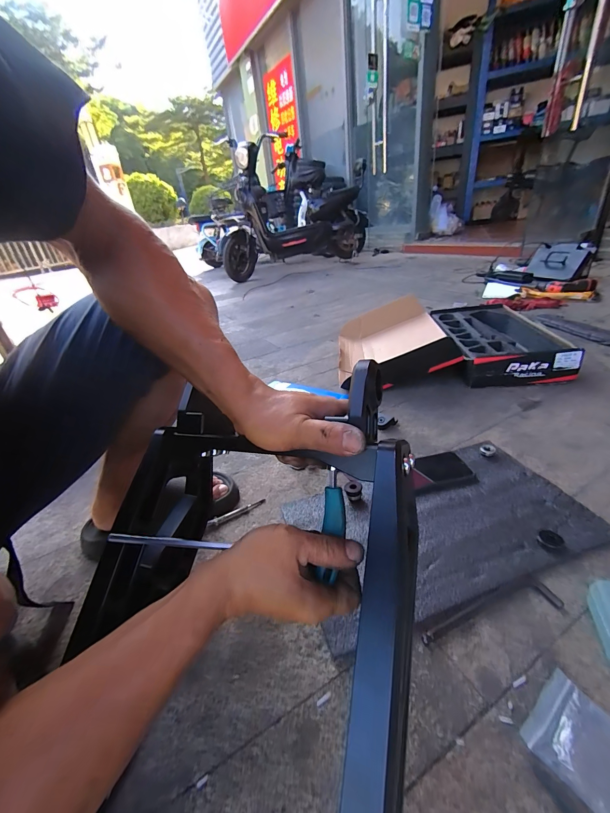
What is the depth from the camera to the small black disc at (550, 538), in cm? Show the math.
Edges: (537, 534), (564, 545)
Real size across the line of sight ≈ 4.1 cm
Size in pixels = √((564 - 537)² + (545 - 534)²) = 29 px
Focal length ≈ 330 px
Depth = focal length × real size / size in pixels = 330 × 4.1 / 29 = 46.7 cm
